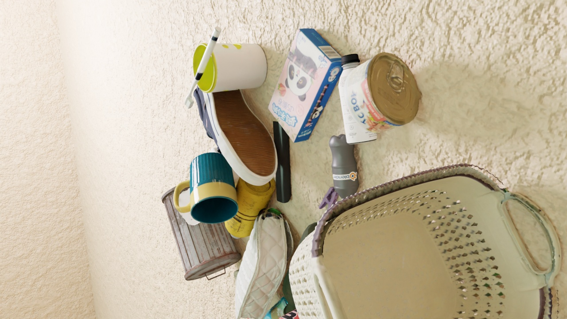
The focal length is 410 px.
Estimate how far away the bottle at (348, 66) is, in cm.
53.8
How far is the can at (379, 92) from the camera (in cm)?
47.4
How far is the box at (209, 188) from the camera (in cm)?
86.4
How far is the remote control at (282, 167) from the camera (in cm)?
72.1
